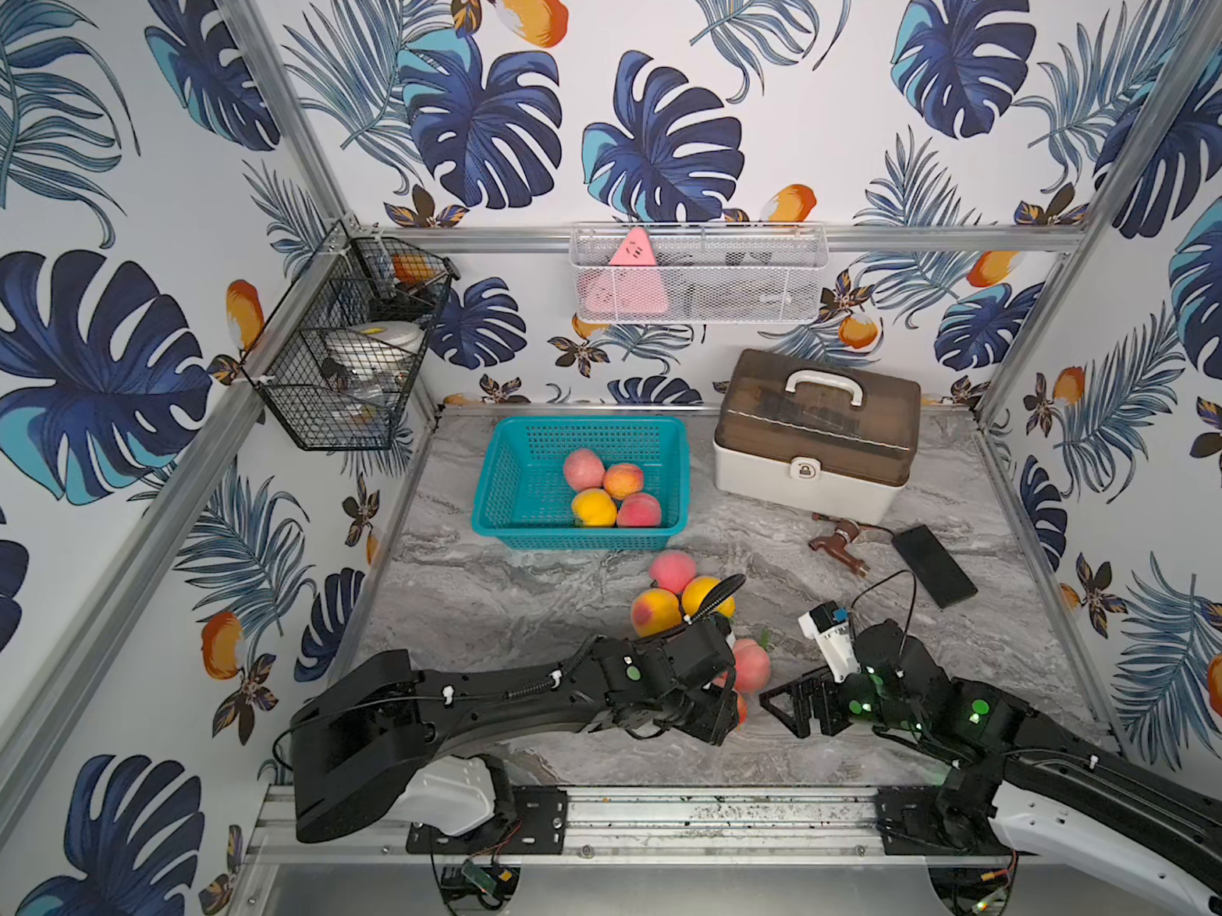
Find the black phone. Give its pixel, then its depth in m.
(943, 576), 0.982 m
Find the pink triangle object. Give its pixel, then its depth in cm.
(632, 283), 90.9 cm
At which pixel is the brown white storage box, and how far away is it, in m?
(833, 437), 0.915 m
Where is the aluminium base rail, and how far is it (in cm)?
(531, 825), 75.5 cm
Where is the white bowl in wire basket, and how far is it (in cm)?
(371, 348), 81.1 cm
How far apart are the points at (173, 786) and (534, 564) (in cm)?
51.3
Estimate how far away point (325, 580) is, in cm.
91.9
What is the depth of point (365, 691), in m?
0.449
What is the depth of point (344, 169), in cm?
87.8
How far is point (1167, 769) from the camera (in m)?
0.793
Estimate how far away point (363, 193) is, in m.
0.902
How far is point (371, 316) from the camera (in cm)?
94.0
